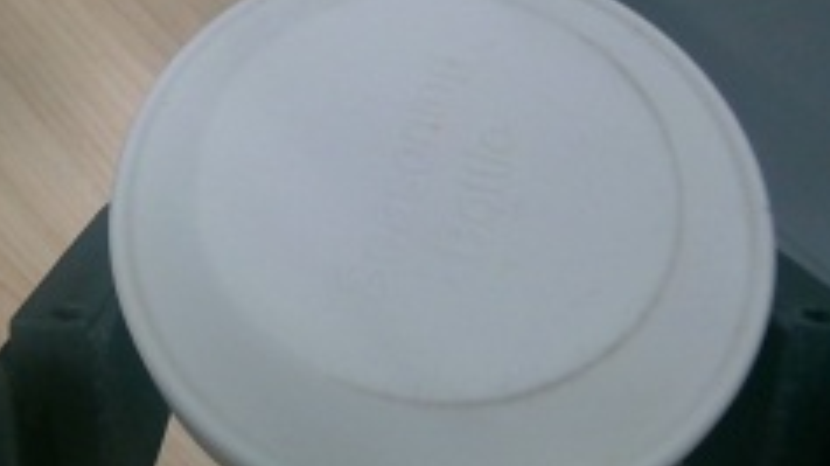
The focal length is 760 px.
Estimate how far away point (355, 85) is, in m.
0.081
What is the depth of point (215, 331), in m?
0.068
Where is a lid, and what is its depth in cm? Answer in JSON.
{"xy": [443, 229], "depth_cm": 7.2}
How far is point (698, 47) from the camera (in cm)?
20.7
